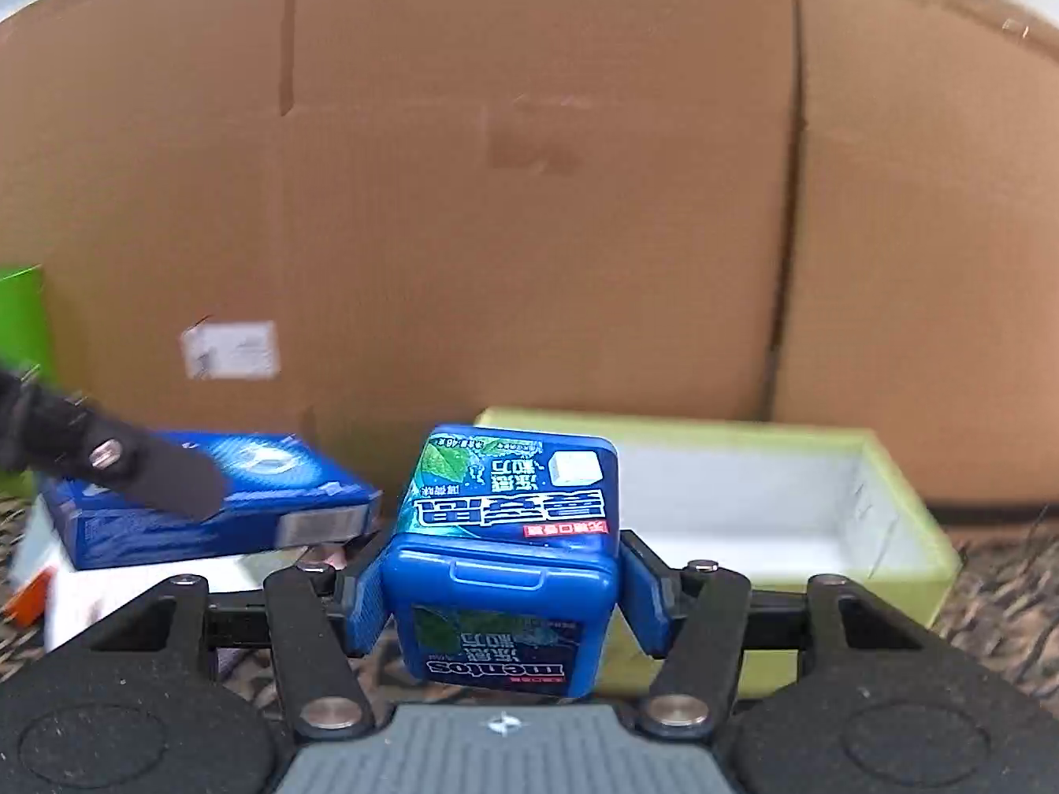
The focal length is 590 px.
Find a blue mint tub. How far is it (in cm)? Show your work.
Pixel: (507, 552)
Endpoints: (387, 549), (618, 570)
Size in pixels = √((618 − 387)² + (570 − 549)²) = 232 px
Actual size ≈ 4.5 cm
Depth = focal length × actual size / size in pixels = 590 × 4.5 / 232 = 11.4 cm
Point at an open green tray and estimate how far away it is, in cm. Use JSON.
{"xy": [913, 536], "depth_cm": 26.7}
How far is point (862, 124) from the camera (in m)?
0.31
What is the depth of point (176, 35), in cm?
32.6
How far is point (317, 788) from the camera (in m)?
0.04
